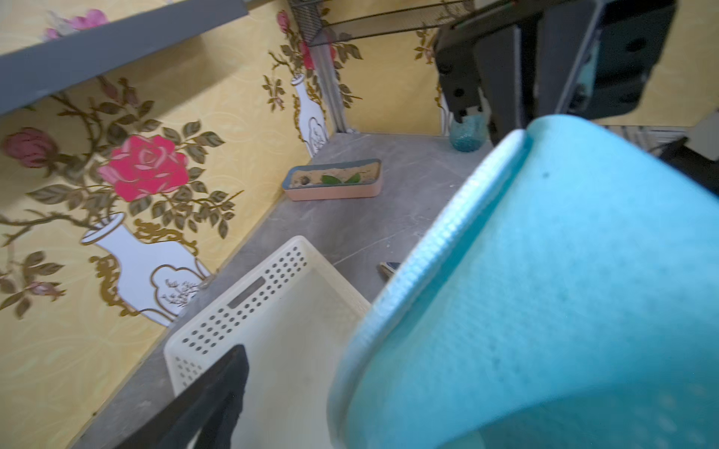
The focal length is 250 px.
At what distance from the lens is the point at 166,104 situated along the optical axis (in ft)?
1.501

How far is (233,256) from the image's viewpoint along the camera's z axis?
59.0cm

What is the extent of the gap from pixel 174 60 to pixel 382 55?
0.500m

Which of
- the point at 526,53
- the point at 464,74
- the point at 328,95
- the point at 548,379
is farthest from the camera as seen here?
the point at 328,95

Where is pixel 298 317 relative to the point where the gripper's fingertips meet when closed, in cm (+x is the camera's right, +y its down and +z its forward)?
(-11.2, 11.6, 35.0)

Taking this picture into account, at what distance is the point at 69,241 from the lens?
14.78 inches

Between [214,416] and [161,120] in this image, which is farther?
[161,120]

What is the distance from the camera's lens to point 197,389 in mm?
71

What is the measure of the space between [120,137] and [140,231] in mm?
152

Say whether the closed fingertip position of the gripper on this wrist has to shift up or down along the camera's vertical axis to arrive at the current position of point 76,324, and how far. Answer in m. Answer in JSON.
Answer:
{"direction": "down", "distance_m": 0.108}

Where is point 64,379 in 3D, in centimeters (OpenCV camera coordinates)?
(-46.5, 23.7, 39.3)

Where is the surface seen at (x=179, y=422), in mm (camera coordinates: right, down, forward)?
(-46, 48, 63)

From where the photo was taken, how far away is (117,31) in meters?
0.273

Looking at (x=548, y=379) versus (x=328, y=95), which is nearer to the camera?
(x=548, y=379)

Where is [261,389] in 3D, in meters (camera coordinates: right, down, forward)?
(-0.151, 0.245, 0.382)

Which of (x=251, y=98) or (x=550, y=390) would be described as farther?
(x=251, y=98)

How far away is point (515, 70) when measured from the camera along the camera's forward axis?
112 mm

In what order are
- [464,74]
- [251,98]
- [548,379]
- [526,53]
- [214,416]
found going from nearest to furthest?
[548,379] → [214,416] → [526,53] → [464,74] → [251,98]

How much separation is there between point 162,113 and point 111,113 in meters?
0.072

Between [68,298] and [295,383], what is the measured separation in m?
0.369

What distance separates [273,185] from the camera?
707 millimetres

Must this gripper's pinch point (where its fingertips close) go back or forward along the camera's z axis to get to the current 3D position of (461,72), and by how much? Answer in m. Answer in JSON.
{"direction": "forward", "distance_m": 0.056}

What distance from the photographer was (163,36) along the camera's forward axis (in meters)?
0.310

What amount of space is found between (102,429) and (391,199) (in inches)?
24.60

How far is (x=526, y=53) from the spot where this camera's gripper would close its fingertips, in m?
0.152

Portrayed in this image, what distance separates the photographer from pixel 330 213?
609mm

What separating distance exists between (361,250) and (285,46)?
1.838ft
